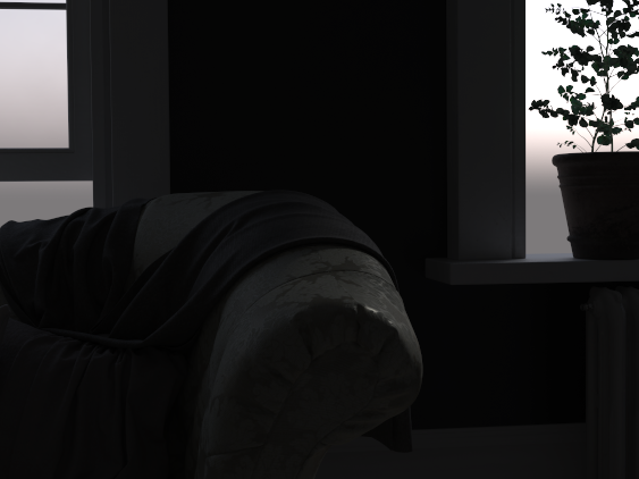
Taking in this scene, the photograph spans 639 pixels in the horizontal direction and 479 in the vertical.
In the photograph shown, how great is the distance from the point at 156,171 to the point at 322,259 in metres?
1.32

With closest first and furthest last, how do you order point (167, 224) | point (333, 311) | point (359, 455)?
1. point (333, 311)
2. point (167, 224)
3. point (359, 455)

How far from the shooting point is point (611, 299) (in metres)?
3.17

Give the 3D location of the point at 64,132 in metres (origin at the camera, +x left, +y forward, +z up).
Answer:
(0.81, 3.19, 0.34)

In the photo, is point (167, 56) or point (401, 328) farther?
point (167, 56)

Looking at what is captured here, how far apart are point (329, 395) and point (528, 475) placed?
79.6 inches

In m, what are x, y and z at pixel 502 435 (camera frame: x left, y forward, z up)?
(-0.63, 3.48, -0.67)

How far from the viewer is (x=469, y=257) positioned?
3303mm

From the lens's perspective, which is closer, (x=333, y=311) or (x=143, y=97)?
(x=333, y=311)

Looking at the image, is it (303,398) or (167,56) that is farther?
(167,56)

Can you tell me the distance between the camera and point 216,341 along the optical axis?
6.56 ft

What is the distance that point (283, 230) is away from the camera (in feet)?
6.86

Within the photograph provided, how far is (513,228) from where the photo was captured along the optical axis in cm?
337

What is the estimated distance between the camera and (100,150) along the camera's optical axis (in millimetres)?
3135

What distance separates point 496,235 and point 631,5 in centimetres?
85

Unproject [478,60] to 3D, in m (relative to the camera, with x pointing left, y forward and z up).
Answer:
(-0.52, 3.28, 0.58)

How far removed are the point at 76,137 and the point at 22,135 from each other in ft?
0.57

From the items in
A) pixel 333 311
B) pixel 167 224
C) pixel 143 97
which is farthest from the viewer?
pixel 143 97

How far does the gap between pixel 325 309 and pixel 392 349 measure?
13 cm

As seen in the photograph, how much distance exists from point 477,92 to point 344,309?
1.79 meters

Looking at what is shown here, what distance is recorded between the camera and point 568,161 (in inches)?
128

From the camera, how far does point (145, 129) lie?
3126 millimetres

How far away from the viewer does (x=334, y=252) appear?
1.98m
